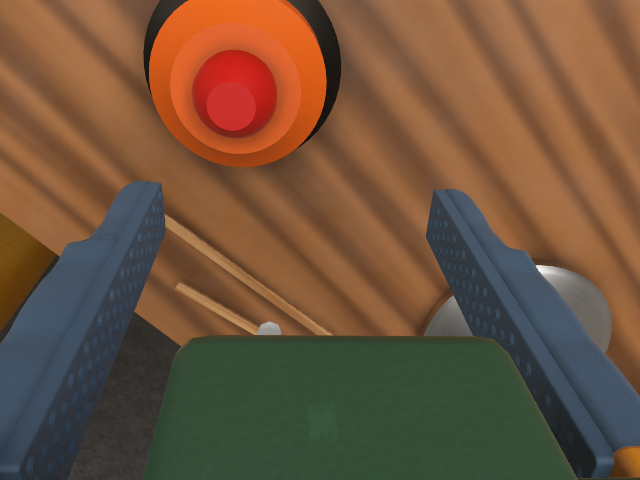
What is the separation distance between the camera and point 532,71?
402mm

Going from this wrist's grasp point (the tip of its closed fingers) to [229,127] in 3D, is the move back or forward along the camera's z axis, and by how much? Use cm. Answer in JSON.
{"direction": "forward", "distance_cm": 10.6}

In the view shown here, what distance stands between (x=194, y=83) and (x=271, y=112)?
0.041 metres

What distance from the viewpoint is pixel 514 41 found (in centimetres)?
39.1

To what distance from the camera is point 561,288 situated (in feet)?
1.558

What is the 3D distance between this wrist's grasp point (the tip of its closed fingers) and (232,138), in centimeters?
15.4

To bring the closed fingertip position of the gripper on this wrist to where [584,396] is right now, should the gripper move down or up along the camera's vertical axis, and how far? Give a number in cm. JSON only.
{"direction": "down", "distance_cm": 3.5}

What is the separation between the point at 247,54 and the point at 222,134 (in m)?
0.043

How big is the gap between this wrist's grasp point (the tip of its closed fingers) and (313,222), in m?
0.283

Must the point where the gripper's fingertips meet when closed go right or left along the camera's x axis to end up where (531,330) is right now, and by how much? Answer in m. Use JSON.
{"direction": "right", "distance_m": 0.048}

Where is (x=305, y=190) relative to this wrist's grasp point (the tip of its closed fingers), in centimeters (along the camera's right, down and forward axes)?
(-0.5, -3.0, 26.9)

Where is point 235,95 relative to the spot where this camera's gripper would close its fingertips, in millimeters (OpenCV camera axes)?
(-35, -61, 99)

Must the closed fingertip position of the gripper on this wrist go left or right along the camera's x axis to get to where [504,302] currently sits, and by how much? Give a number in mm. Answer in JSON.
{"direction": "right", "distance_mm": 45}

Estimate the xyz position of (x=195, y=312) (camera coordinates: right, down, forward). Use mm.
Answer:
(-111, 65, 488)

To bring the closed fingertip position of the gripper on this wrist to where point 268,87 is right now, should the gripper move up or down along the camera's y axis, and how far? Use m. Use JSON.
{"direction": "up", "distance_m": 0.068}

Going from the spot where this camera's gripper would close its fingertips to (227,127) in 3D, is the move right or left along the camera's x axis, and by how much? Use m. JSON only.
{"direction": "left", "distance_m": 0.040}

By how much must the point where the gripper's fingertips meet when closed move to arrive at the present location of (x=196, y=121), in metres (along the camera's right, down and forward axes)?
(-0.062, -0.056, 0.134)

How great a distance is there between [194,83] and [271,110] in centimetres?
4.1

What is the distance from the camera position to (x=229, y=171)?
0.426 meters

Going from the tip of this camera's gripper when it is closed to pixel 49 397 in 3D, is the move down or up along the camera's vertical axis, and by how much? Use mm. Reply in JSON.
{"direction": "down", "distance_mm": 34}
